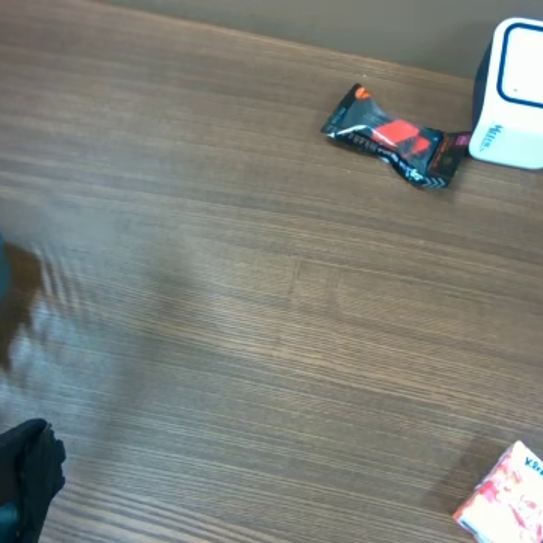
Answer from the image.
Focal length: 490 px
[request] What is the Euclidean distance from the gripper fingertips to the pink-orange tissue pack near column 509, row 513?
1) 58.0 centimetres
2) 31.1 centimetres
[reply] 2
[request] Please say distance from gripper finger tip until the dark packet near column 426, row 151.
1) 45.0 centimetres
2) 23.2 centimetres
[reply] 1
